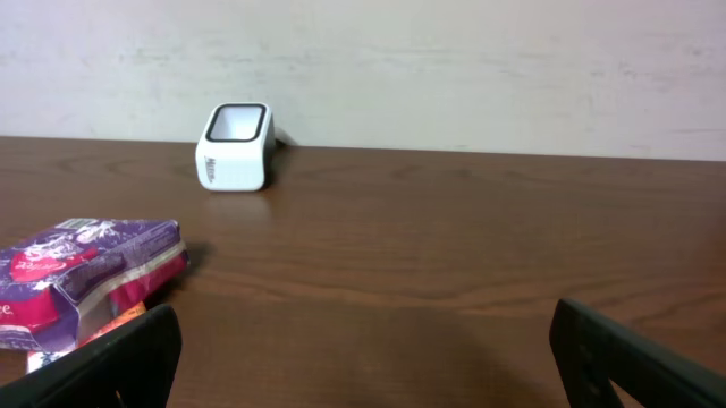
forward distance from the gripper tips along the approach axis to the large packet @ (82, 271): 13.4 cm
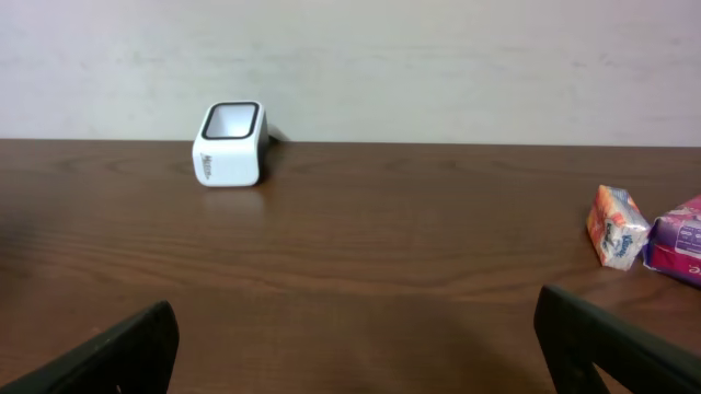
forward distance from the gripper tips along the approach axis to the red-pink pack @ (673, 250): 19.6 cm
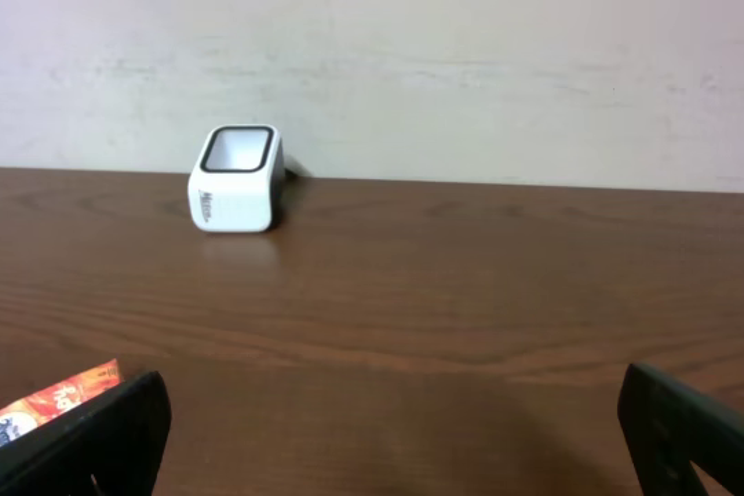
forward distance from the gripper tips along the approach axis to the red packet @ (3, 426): 10.8 cm
